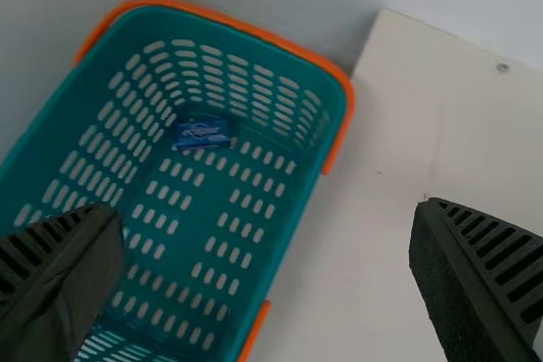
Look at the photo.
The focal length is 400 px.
The maximum extent of the blue box is roughly 83 mm.
Along the camera's viewing axis, the blue box is 566 mm out.
